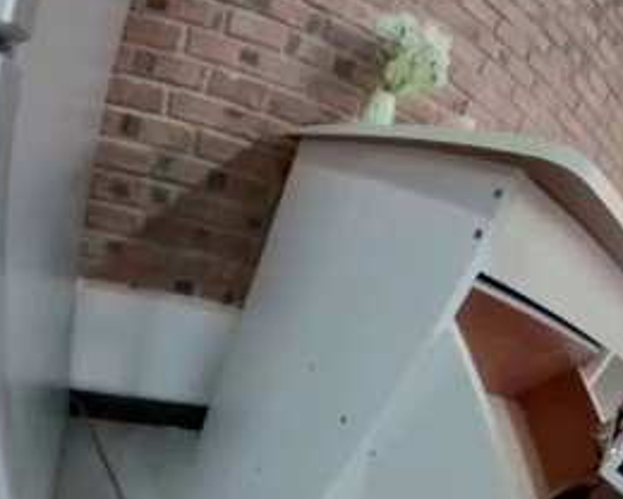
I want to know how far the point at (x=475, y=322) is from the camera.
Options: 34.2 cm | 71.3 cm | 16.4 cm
34.2 cm
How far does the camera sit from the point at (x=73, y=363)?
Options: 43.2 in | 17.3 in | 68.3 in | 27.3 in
27.3 in
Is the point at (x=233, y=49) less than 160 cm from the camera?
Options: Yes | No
Yes
